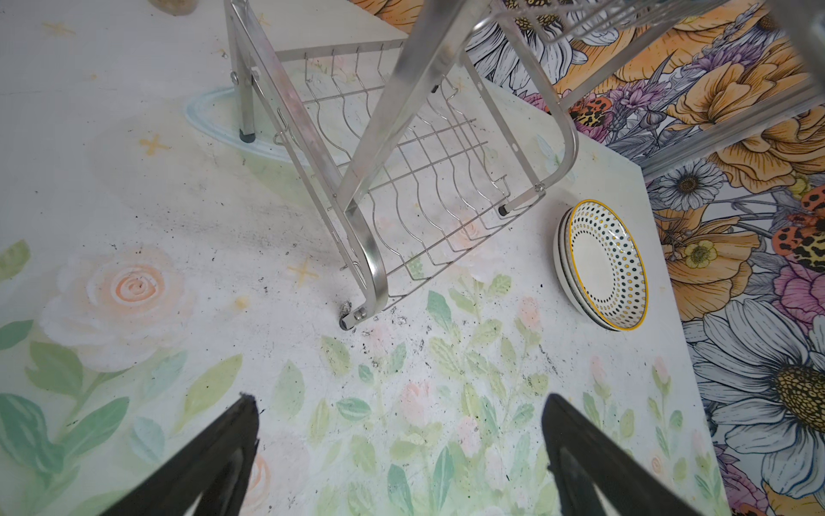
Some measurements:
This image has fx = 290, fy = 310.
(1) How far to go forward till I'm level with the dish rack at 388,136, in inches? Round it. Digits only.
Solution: 3
